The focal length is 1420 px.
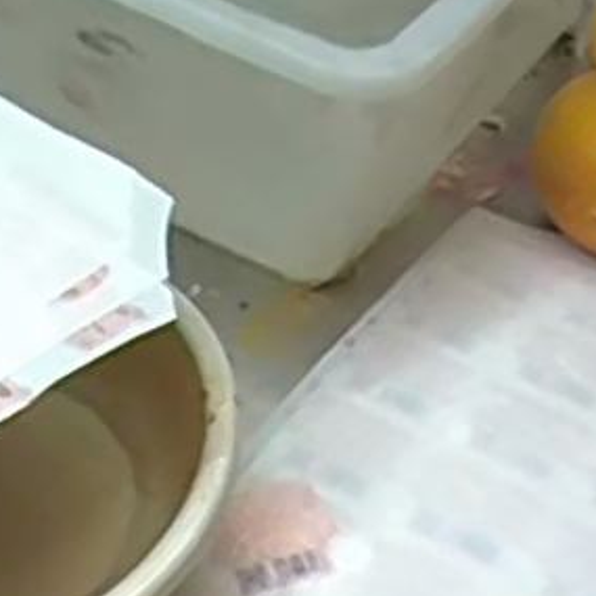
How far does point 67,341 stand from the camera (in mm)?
432

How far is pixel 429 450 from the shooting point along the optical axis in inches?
22.61

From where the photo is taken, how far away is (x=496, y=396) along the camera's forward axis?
598 millimetres

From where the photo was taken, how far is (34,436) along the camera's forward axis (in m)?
0.547

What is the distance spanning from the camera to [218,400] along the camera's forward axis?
506mm

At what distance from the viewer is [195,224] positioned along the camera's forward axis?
25.59 inches

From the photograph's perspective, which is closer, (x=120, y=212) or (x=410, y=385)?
(x=120, y=212)

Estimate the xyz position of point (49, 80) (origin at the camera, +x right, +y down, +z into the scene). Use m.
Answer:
(-0.111, -0.097, 0.628)

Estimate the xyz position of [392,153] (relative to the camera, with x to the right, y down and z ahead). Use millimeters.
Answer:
(42, -65, 639)

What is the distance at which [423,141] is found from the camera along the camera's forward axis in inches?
26.67

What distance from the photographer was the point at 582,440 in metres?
0.585

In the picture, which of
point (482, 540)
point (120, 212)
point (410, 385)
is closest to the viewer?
point (120, 212)

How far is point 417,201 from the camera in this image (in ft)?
2.330

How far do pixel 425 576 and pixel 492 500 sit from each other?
0.046 m

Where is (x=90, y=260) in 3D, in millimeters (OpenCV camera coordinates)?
(-67, -12, 461)

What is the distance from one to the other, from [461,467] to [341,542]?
0.062 m

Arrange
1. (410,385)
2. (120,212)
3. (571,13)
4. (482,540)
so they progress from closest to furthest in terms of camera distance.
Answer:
(120,212) → (482,540) → (410,385) → (571,13)

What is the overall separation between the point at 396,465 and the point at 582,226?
0.560ft

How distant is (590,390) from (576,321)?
1.77 inches

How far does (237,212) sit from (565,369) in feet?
0.519

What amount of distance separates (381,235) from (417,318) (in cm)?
6.5

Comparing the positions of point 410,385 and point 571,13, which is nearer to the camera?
point 410,385
